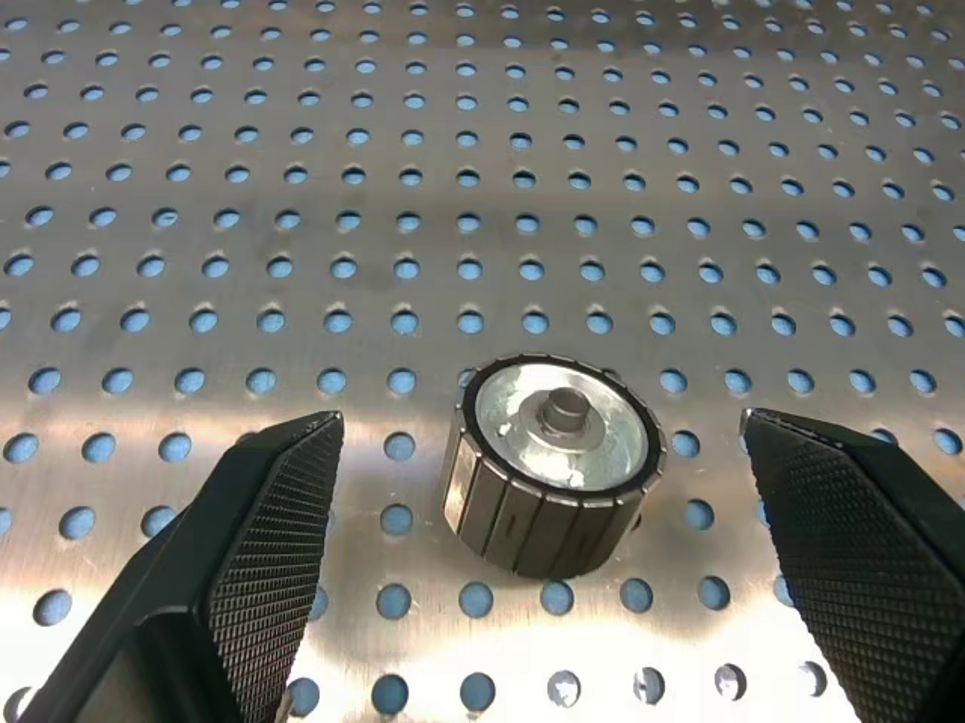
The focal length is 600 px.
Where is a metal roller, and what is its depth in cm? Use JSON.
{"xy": [554, 455], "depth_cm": 11.1}
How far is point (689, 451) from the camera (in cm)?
14.7
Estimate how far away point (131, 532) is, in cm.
12.6
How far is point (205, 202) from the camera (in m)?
0.18
